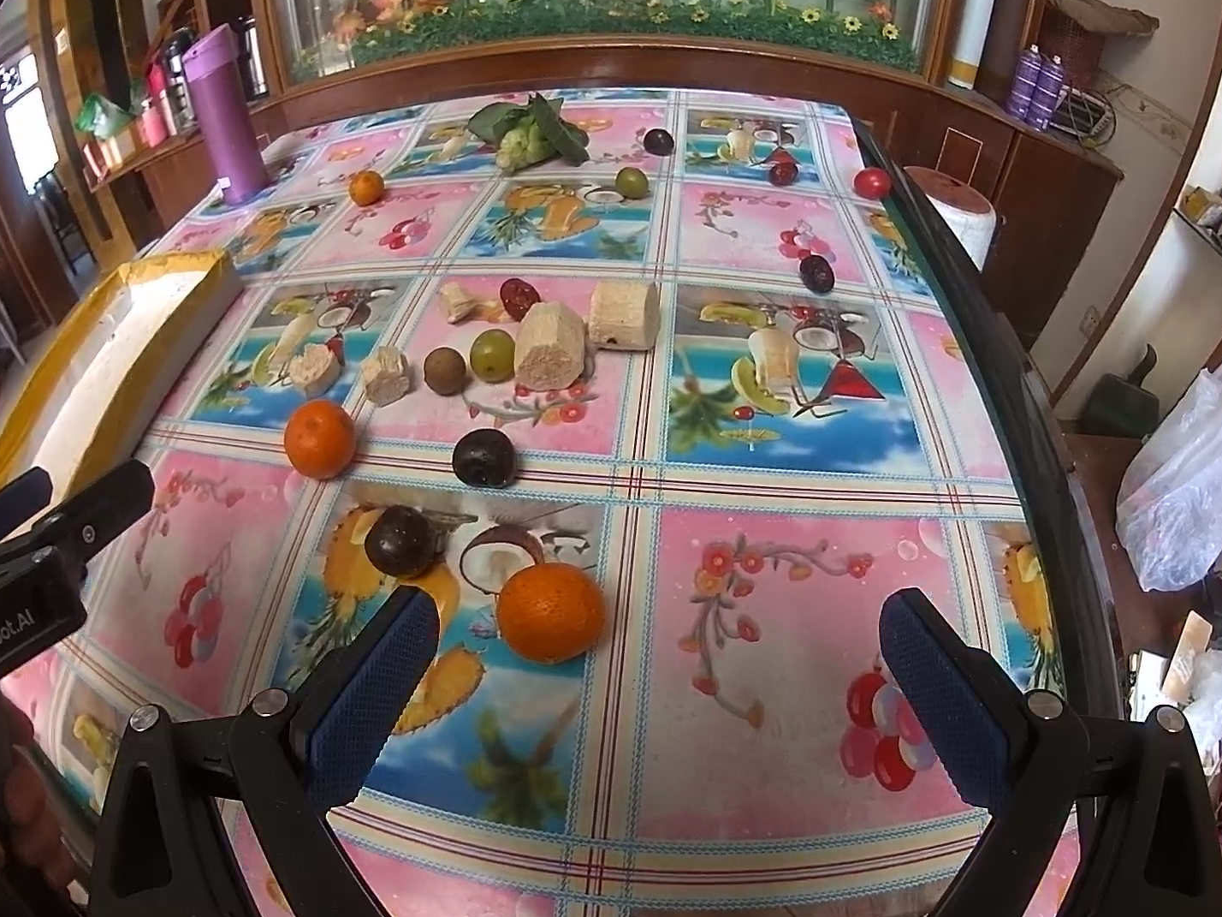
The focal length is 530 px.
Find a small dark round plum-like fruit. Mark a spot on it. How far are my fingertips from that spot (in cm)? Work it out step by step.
Where the fingertips would meet: pixel (660, 582), depth ≈ 12.9 cm
Small dark round plum-like fruit: pixel (481, 458), depth ≈ 19.8 cm
Ahead = object depth - fingertip depth = 19.8 - 12.9 = 6.9 cm
Right of the fingertips ≈ -6.9 cm
Down from the fingertips ≈ -2.8 cm
Total distance = √(ahead² + right² + down²) = √(6.9² + (-6.9)² + (-2.8)²) = 10.2 cm
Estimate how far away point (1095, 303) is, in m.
1.065
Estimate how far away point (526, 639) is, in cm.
14.8
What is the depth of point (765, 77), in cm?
101.2
